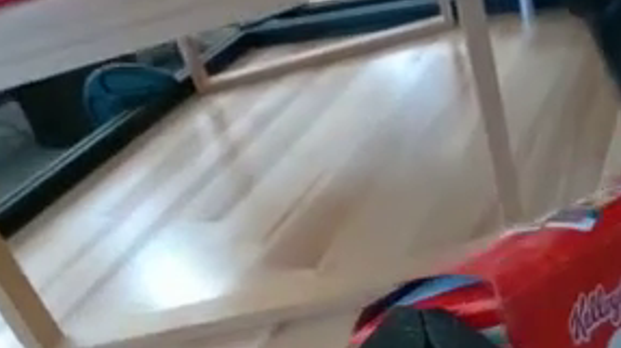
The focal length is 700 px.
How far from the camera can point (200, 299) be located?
1.215 feet

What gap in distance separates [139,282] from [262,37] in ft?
1.33

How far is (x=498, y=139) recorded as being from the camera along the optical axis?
285 millimetres

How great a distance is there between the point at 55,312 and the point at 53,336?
4.8 centimetres

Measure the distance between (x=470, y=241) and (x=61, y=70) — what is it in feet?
0.65

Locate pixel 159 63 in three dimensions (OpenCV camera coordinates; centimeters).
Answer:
(-14.5, -10.6, 70.2)

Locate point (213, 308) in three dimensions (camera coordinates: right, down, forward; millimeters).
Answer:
(-48, 67, 349)

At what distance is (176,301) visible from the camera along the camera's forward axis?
375 mm

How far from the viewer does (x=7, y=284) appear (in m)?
0.35

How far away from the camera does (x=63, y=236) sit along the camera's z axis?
495 millimetres

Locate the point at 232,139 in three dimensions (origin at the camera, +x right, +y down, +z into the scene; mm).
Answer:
(-60, -26, 562)

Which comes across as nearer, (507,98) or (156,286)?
(156,286)

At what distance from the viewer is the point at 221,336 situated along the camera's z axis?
337 mm

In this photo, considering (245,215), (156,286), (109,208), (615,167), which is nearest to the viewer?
(615,167)

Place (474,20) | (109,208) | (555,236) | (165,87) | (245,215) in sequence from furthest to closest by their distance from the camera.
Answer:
(165,87) → (109,208) → (245,215) → (474,20) → (555,236)

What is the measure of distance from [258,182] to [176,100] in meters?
0.23

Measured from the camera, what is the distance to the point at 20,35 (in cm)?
28.3

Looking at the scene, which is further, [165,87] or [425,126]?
[165,87]

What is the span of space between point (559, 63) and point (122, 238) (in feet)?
1.07

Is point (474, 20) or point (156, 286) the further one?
point (156, 286)

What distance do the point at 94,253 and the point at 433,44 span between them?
33.6 cm

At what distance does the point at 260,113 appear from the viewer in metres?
0.59

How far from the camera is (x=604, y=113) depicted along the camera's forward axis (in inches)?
16.29
